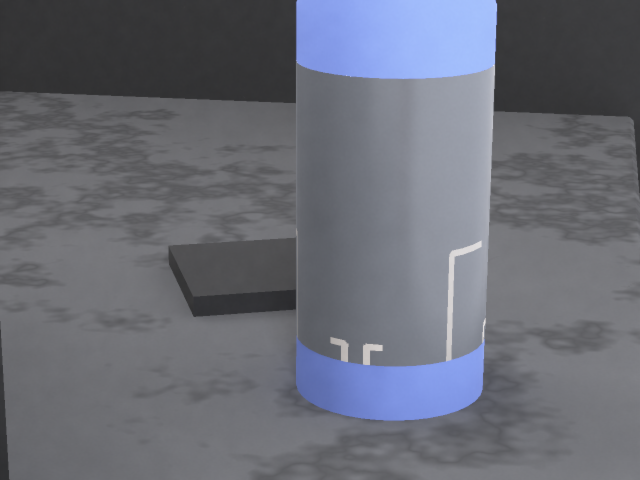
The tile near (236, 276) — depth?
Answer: 49.7 centimeters
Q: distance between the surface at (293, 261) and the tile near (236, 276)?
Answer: 2.4 centimeters
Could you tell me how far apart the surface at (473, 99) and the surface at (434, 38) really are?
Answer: 2.1 centimeters
